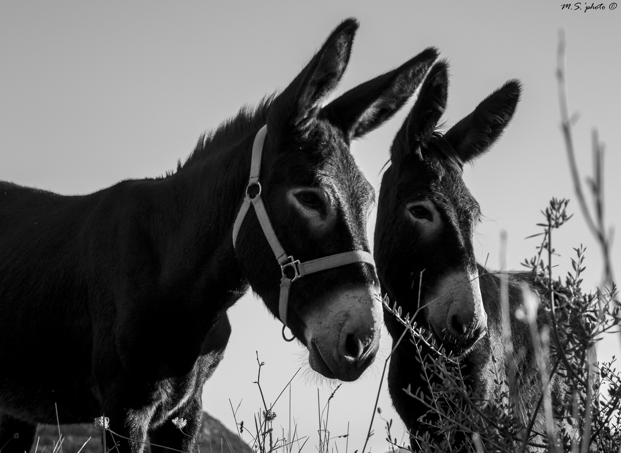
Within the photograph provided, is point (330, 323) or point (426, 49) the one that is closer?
point (330, 323)

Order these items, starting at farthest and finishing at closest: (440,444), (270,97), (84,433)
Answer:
1. (84,433)
2. (270,97)
3. (440,444)

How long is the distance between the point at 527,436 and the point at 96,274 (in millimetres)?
2418

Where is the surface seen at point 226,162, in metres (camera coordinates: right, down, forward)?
(-0.45, -0.34, 3.09)

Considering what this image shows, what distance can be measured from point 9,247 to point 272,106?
6.72ft

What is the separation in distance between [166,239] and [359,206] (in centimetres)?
106

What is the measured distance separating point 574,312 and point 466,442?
1.10 m

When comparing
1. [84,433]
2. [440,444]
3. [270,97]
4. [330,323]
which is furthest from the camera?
[84,433]

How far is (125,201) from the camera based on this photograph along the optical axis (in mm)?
3268

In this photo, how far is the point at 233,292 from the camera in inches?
118

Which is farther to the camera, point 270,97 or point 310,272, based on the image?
point 270,97

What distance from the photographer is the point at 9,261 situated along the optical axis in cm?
363

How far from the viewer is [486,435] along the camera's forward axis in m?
1.86

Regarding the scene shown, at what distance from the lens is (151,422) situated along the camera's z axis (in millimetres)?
3100

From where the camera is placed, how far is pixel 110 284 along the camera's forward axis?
3.04 metres

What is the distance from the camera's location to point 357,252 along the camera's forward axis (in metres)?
2.53

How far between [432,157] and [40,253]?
249 cm

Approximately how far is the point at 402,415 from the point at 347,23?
2.17 metres

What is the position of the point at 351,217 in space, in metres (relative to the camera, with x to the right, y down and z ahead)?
(0.18, -0.04, 2.63)

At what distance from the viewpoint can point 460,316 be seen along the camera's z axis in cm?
302

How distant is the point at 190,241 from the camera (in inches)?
118

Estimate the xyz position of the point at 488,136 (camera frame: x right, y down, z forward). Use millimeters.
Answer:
(1272, -648, 4184)

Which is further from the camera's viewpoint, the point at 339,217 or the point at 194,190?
the point at 194,190
